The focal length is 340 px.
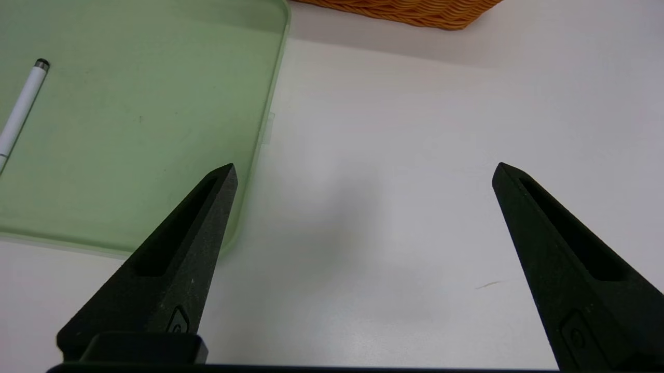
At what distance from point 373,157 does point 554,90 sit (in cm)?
19.9

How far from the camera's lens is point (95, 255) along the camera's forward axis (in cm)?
25.1

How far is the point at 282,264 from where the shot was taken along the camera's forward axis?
25.9 cm

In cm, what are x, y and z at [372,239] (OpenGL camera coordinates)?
(3.0, -4.1, -26.9)

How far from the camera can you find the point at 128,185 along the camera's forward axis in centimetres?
26.9

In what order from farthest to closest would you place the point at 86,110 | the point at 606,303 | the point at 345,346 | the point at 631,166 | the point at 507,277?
1. the point at 631,166
2. the point at 86,110
3. the point at 507,277
4. the point at 345,346
5. the point at 606,303

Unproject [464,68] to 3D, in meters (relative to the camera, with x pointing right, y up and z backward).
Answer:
(0.128, 0.119, -0.330)

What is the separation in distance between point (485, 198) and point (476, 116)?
8.0 centimetres

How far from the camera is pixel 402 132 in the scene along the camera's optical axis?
0.991ft

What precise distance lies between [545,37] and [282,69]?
0.276 meters

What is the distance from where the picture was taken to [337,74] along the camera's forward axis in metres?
0.317

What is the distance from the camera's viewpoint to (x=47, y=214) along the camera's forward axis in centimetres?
25.8

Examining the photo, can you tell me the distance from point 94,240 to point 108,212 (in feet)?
0.075

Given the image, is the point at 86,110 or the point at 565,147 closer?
the point at 86,110

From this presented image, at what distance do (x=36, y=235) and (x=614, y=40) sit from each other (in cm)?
56.8

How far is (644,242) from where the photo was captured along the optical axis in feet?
0.930

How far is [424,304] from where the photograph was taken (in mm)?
256

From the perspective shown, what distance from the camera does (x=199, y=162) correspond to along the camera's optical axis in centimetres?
27.9

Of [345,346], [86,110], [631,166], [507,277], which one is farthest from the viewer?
[631,166]

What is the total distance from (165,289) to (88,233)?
0.240m

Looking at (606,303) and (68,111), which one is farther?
(68,111)

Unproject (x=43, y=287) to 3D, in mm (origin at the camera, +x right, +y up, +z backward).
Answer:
(-211, -72, -242)
